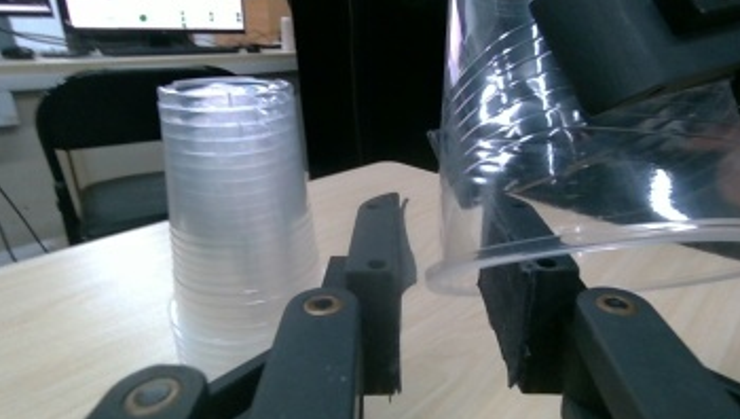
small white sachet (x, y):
not in frame
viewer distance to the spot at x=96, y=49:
1638 millimetres
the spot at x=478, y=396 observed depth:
273 millimetres
